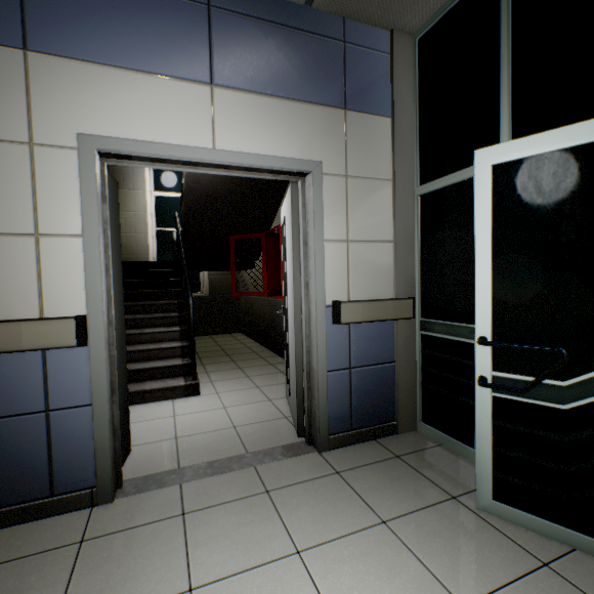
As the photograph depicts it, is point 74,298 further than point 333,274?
No

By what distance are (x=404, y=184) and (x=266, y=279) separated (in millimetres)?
2884

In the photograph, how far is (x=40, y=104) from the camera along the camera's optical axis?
5.85 ft

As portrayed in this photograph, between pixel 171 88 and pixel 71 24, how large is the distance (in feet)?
1.93

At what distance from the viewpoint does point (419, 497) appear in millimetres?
1981

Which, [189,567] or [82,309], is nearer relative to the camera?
[189,567]

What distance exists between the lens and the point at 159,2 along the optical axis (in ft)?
6.54

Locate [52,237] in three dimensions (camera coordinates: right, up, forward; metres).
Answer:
(-1.39, 0.34, 1.83)

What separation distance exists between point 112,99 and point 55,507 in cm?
240

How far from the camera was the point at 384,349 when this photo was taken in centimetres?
273

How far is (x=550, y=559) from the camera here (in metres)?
1.54

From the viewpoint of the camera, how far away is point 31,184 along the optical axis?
1781 millimetres

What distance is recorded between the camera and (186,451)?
2.56 meters

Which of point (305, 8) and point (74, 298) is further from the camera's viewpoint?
point (305, 8)

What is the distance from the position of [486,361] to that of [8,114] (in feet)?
9.52

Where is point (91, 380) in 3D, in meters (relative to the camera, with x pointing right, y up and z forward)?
(-1.20, -0.49, 1.90)

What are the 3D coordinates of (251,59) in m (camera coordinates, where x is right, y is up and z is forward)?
(-0.31, 1.62, 2.22)

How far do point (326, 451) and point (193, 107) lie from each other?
102 inches

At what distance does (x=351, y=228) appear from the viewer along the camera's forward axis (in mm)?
2569

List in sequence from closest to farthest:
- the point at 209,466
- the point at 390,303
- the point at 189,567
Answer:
the point at 189,567 < the point at 209,466 < the point at 390,303

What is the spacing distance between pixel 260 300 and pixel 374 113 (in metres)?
4.57

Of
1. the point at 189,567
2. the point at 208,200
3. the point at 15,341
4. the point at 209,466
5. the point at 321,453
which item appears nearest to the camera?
the point at 189,567

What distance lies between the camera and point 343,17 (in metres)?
2.48
